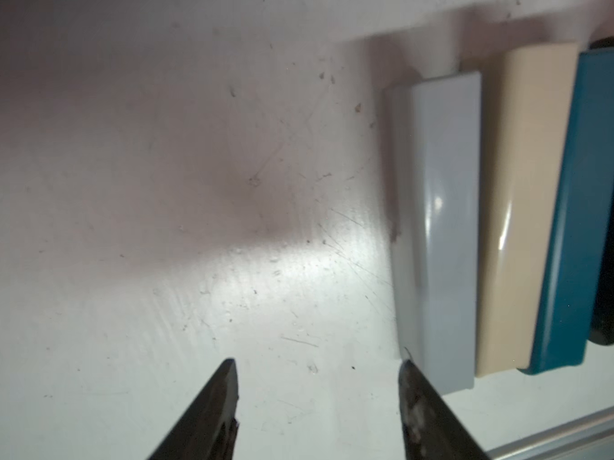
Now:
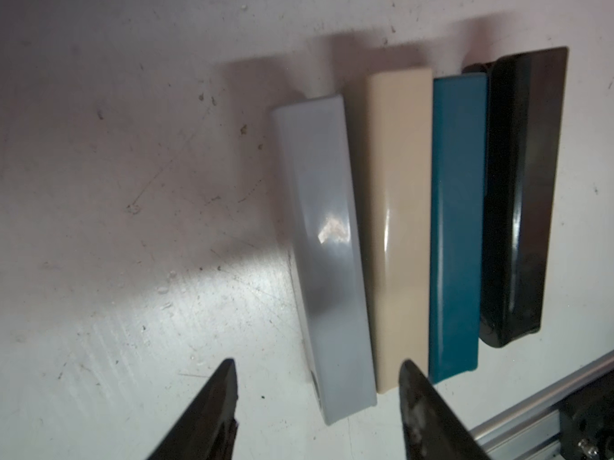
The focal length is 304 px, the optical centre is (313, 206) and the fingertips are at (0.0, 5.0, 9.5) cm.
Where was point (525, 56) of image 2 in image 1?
out of view
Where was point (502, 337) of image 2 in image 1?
[611, 335]
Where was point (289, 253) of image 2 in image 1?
[394, 232]
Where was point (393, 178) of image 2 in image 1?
[521, 160]
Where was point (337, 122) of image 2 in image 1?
[473, 100]
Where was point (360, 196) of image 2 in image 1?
[485, 178]
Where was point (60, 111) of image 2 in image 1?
[199, 89]
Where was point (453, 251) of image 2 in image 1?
[573, 241]
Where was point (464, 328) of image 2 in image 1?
[574, 322]
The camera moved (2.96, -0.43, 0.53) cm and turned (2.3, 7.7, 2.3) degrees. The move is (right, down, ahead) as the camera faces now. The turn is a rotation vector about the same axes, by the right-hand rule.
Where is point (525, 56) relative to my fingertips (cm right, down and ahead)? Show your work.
In image 1: out of view, so can't triangulate
Depth ≈ 12.3 cm
Right of the camera ≈ 8.6 cm
Down from the camera ≈ -5.7 cm
Offset = (right, down, depth) - fingertips = (8.6, -5.7, 12.3) - (0.0, 5.0, 9.5) = (8.6, -10.7, 2.8) cm
Between the fingers? no
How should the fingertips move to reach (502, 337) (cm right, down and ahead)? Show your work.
In image 1: (611, 335)
Lens distortion: small
Corrected for the turn = (611, 335) rotated by (-2.3, -7.7, -2.3) degrees = (548, 324)
Shift in x = 548 - 502 = 46 px
Pixels from centre = 548 - 313 = 235 px
Depth = (focal length × move right - pixels from centre × move ahead) / shift = (304 × 2.96 - 235 × 0.53) / 46 = (899.84 - 124.55) / 46 = 775.29 / 46 = 16.9 cm
Right of the camera ≈ 10.6 cm
Down from the camera ≈ 6.8 cm
Offset = (right, down, depth) - fingertips = (10.6, 6.8, 16.9) - (0.0, 5.0, 9.5) = (10.6, 1.8, 7.4) cm
Between the fingers? no
